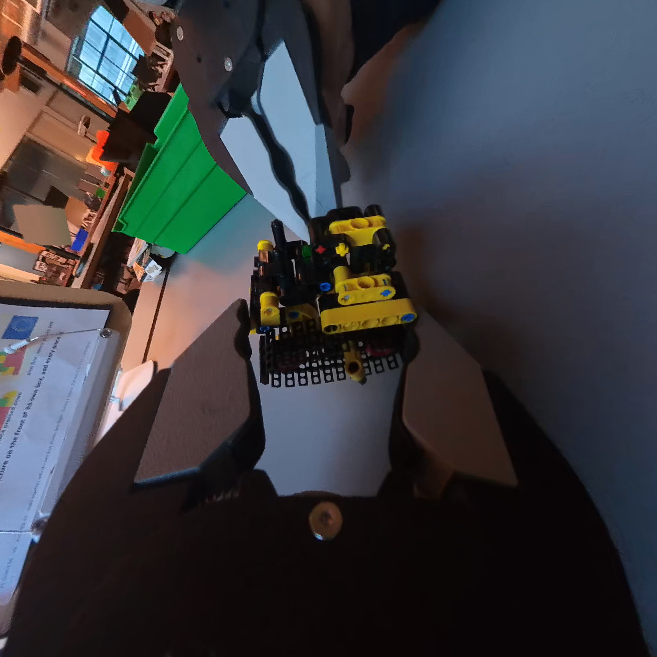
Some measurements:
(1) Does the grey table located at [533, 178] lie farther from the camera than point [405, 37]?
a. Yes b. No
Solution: b. No
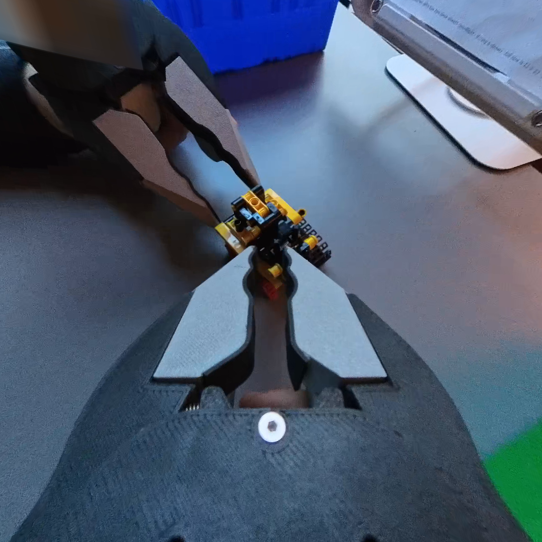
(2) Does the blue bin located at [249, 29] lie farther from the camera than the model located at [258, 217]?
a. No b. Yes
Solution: b. Yes
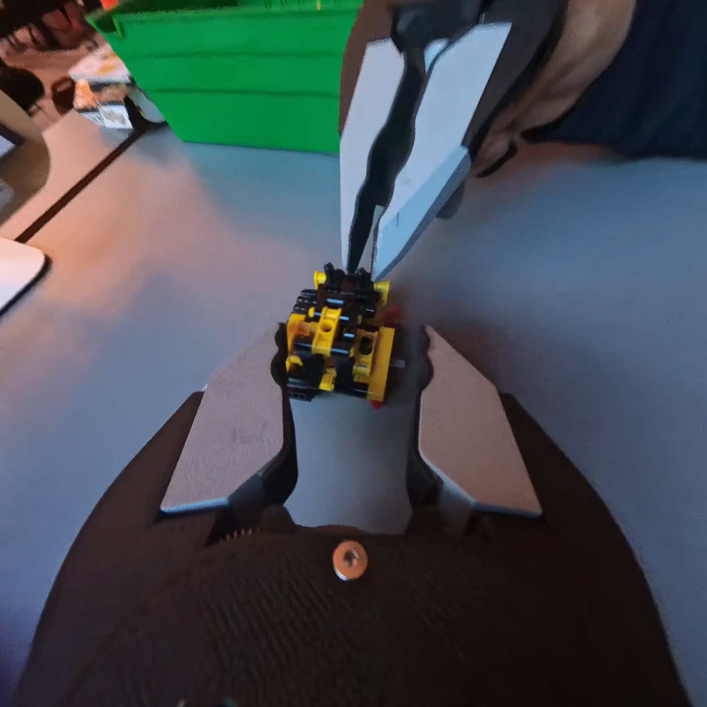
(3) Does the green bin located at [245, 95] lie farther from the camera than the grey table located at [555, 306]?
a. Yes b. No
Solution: a. Yes
